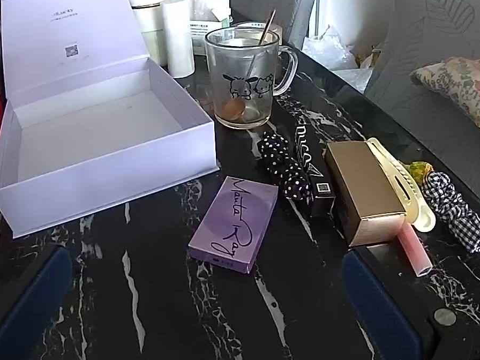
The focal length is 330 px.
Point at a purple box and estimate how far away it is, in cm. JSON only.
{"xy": [234, 224], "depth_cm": 26.2}
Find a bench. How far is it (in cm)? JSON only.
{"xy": [184, 351], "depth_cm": 19.2}
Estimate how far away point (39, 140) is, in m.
0.412
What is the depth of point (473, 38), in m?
0.404
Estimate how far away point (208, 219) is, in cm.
26.9
